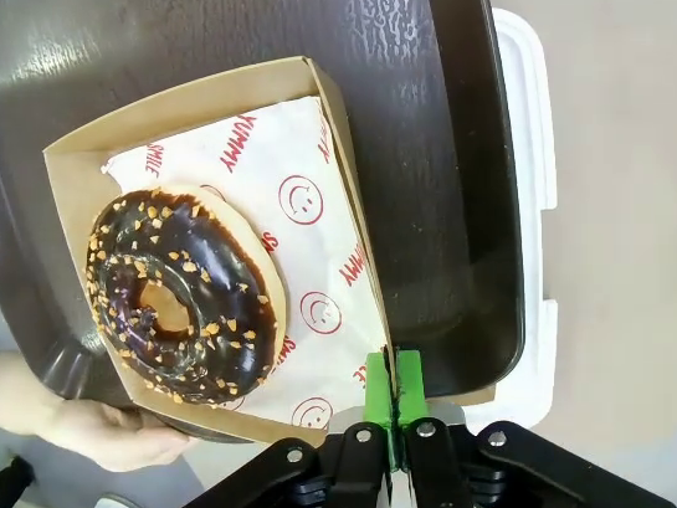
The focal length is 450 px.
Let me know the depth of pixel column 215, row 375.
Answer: 157 millimetres
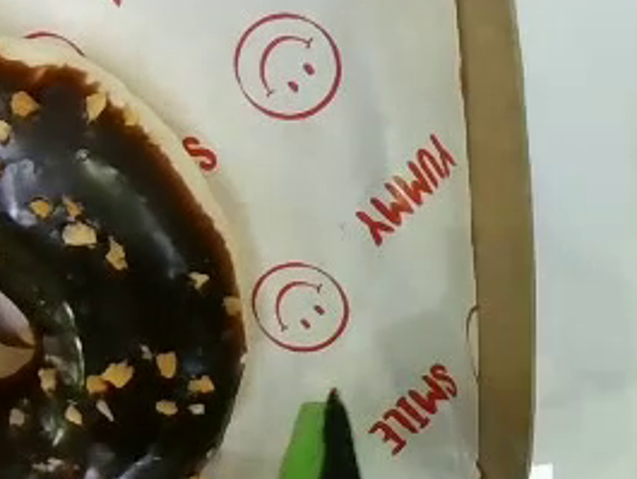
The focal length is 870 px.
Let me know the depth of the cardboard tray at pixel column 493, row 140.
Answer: 129 millimetres
